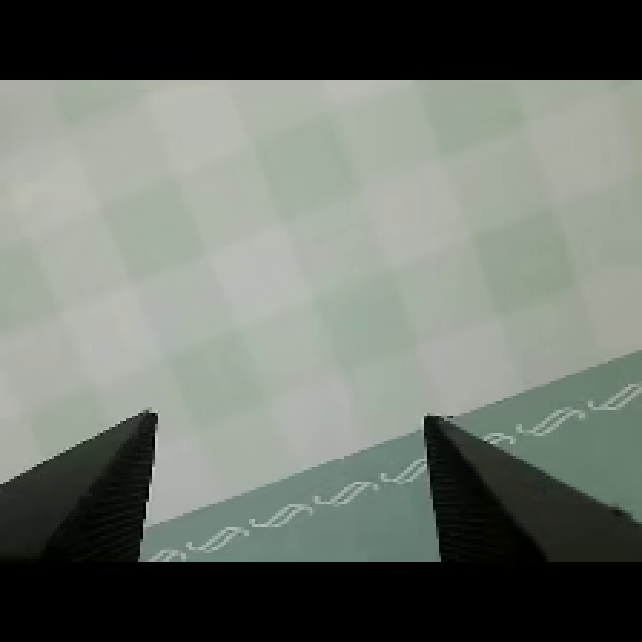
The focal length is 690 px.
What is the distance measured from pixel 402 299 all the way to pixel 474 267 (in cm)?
3.6

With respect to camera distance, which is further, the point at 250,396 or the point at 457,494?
the point at 250,396

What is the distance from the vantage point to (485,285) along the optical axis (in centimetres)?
32.1

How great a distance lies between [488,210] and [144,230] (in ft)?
0.525

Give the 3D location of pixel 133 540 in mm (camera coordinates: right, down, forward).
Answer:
(-27, 34, 111)

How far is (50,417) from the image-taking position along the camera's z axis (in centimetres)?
34.4

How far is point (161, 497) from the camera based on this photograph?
0.348 m

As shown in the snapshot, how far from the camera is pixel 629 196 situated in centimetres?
31.0

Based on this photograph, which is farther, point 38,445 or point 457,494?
point 38,445

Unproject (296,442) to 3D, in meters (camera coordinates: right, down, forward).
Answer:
(-0.001, 0.055, 0.340)

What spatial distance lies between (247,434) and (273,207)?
0.364 ft

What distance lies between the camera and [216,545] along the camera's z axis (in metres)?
0.351

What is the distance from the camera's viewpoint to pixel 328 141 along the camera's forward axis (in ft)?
1.029

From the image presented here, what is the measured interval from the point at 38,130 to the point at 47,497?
275 mm

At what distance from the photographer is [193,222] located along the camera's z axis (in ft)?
1.062

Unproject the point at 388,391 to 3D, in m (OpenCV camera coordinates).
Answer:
(0.043, 0.029, 0.333)

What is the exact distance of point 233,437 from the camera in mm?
341

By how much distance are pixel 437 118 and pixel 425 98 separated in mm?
10

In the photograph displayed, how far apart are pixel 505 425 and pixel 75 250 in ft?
0.731

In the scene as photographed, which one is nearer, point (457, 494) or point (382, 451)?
point (457, 494)

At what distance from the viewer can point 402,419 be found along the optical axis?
335mm
